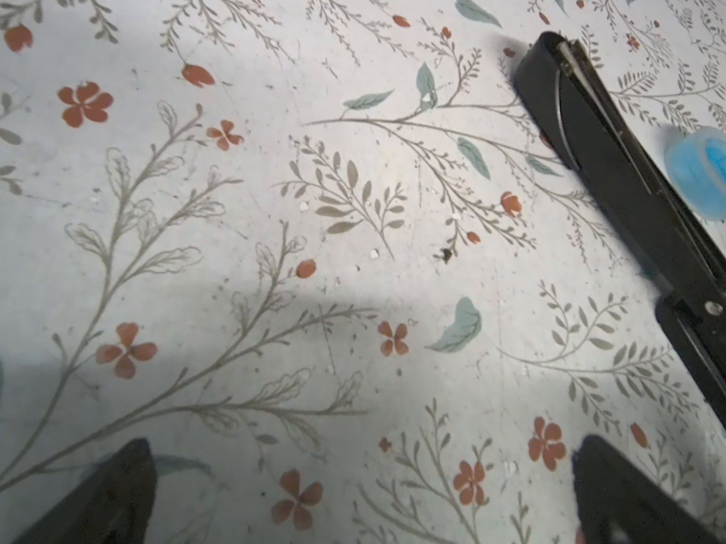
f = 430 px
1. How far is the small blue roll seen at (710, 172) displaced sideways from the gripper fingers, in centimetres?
Right by 19.9 centimetres
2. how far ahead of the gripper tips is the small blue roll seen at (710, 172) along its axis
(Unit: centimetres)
16.2 centimetres
